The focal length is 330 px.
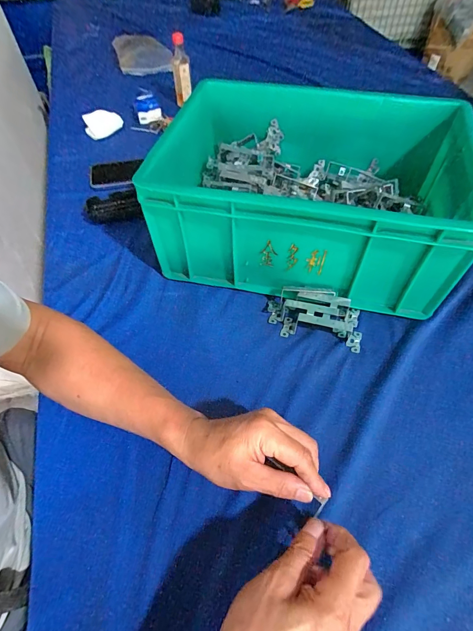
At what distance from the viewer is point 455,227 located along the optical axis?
0.351 meters

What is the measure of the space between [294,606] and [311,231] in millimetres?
360

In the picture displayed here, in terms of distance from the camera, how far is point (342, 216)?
372 mm

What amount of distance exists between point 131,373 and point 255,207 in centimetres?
22.8

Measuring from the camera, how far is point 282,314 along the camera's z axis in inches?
17.98

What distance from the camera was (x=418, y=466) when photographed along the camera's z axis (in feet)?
1.061

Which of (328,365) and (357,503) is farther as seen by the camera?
(328,365)

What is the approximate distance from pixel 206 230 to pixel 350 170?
0.294 meters

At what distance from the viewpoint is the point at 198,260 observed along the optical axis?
48.2 centimetres

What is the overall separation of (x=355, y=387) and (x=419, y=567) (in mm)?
192

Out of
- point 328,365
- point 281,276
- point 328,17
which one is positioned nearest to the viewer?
point 328,365

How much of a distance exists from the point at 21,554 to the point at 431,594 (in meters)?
0.433

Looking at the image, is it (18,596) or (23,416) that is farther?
(23,416)

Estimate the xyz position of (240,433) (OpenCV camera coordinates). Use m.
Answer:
(0.004, 0.107, 0.270)

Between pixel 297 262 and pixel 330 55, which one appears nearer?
pixel 297 262

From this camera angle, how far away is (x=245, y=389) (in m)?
0.392

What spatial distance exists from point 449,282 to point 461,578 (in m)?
0.321

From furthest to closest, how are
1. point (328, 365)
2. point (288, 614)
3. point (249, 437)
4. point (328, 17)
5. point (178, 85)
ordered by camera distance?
1. point (328, 17)
2. point (178, 85)
3. point (328, 365)
4. point (249, 437)
5. point (288, 614)

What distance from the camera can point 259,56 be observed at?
1.283 metres

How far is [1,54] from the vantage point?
1275 millimetres

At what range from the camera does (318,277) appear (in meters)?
0.453

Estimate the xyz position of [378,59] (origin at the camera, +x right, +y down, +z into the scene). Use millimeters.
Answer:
(455, -778, 1203)

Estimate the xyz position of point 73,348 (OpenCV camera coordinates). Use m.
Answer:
(-0.172, 0.041, 0.348)
